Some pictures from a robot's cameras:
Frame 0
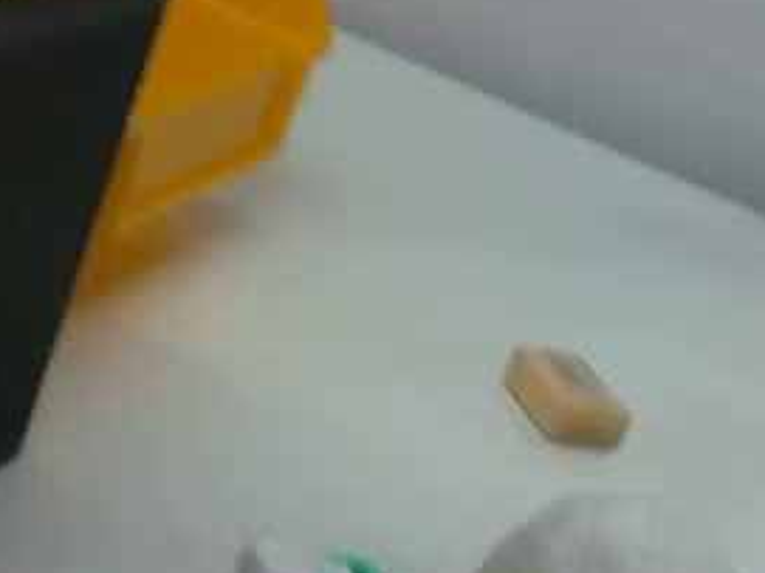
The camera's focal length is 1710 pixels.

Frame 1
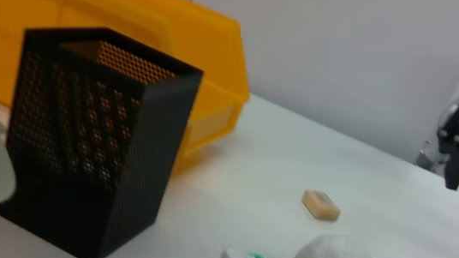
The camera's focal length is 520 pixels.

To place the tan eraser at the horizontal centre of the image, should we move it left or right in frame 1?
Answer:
left
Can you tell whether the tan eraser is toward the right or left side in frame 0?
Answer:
right
